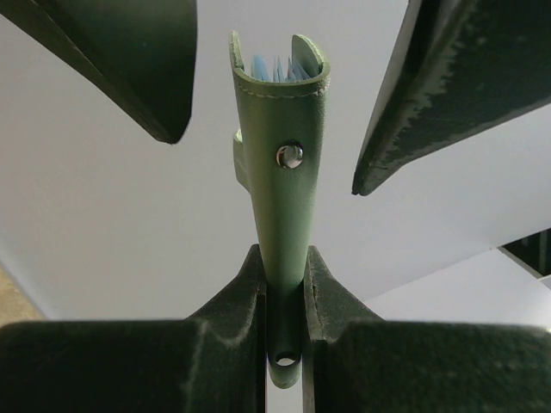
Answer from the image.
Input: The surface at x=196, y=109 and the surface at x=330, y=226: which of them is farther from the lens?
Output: the surface at x=330, y=226
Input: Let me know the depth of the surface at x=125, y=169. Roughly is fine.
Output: ~623 mm
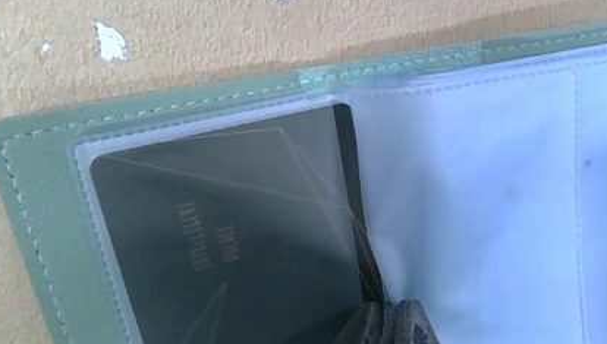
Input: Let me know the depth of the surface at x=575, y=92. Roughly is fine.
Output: ~141 mm
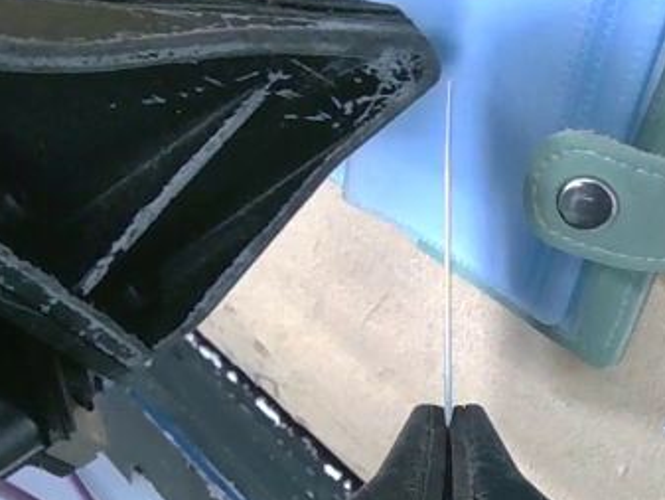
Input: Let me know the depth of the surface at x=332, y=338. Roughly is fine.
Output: ~266 mm
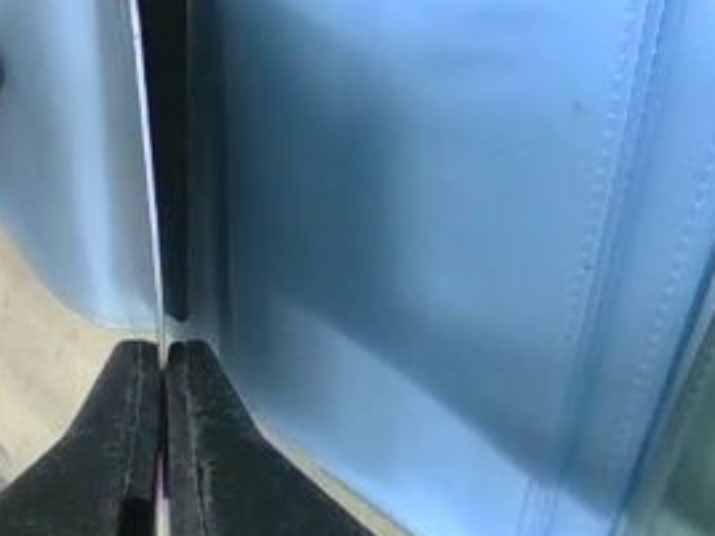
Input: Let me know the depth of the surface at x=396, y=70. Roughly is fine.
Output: ~132 mm
